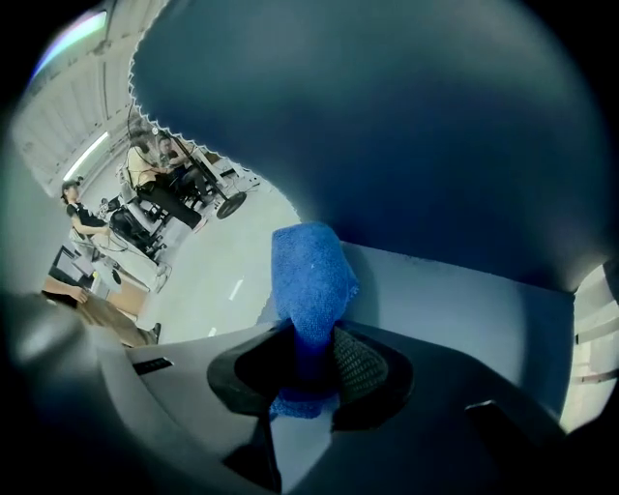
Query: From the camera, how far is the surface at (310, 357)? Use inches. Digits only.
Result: 3.5
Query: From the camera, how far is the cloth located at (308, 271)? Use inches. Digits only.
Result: 4.1
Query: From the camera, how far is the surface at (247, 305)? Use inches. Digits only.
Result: 27.4
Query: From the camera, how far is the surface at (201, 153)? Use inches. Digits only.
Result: 64.0
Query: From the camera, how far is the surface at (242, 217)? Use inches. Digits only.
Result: 48.1
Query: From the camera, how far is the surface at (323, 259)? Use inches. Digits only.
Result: 4.1
